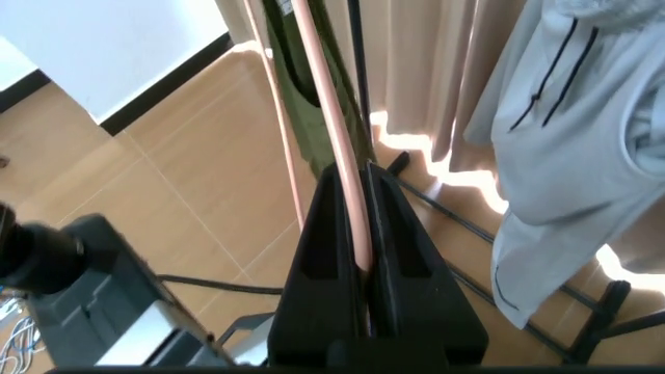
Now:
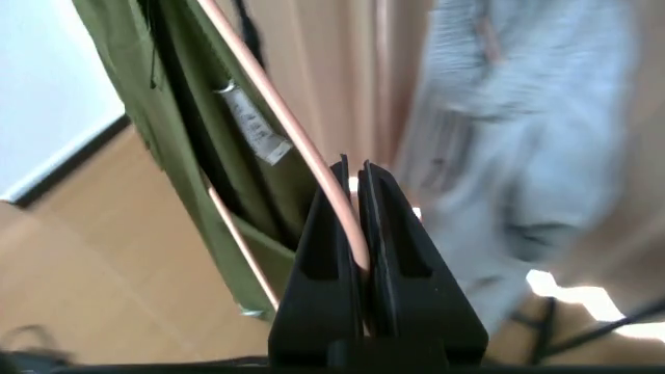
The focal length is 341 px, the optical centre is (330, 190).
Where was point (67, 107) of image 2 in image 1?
[151, 41]
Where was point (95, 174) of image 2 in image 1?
[170, 107]
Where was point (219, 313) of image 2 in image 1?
[274, 246]
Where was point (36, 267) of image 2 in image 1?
[119, 185]
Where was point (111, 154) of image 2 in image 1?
[186, 90]
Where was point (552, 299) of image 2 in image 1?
[615, 283]
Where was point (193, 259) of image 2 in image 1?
[254, 194]
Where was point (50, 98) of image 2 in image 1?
[138, 30]
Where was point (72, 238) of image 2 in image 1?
[148, 163]
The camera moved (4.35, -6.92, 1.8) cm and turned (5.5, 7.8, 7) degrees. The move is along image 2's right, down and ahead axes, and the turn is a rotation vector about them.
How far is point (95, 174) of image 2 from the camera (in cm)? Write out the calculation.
Match in image 1: (170, 107)
Lens distortion: small
With the camera's turn undone = (170, 107) rotated by (-5.5, -7.8, -7) degrees = (105, 160)
Parallax in y = 160 - 174 = -14 px
Pixels from centre = 160 - 190 = -30 px
Depth = (focal length * move down - pixels from centre * move ahead) / parallax = (341 * (-6.92) - (-30) * 1.8) / (-14) = (-2359.72 - (-54)) / (-14) = -2305.72 / (-14) = 164.7 cm
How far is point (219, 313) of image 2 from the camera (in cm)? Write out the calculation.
Match in image 1: (274, 246)
Lens distortion: small
With the camera's turn undone = (274, 246) rotated by (-5.5, -7.8, -7) degrees = (233, 292)
Parallax in y = 292 - 313 = -21 px
Pixels from centre = 292 - 190 = 102 px
Depth = (focal length * move down - pixels from centre * move ahead) / parallax = (341 * (-6.92) - 102 * 1.8) / (-21) = (-2359.72 - 183.6) / (-21) = -2543.32 / (-21) = 121.1 cm
